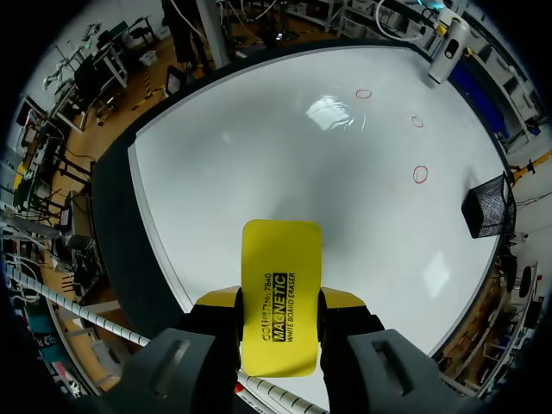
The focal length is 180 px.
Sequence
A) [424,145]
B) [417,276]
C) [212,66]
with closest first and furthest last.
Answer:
[417,276]
[424,145]
[212,66]

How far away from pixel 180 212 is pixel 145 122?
0.21 metres

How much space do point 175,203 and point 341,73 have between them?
0.34m

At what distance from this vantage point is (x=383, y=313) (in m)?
0.17

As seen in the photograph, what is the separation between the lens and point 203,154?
20.8 centimetres

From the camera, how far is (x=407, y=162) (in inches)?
8.13

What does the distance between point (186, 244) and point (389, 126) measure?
32.1 centimetres

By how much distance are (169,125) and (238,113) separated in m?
0.12

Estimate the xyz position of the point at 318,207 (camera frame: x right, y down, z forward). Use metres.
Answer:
(0.041, -0.004, 0.193)

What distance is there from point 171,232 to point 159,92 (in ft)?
6.33

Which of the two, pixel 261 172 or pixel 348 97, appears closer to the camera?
pixel 261 172

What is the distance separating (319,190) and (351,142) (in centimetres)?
8.3

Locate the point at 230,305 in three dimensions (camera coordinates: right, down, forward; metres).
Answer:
(-0.024, 0.045, 0.076)

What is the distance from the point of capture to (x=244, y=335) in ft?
0.28

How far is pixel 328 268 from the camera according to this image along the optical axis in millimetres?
179

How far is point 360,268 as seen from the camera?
17.9cm

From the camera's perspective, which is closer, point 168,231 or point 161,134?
point 168,231

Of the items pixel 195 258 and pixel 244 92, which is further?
pixel 244 92

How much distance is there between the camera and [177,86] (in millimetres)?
698

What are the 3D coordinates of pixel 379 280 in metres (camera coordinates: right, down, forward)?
(0.112, 0.079, 0.175)

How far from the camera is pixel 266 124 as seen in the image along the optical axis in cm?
21.7

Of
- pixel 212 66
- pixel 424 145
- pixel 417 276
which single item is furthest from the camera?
pixel 212 66

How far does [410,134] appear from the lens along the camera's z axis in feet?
0.71
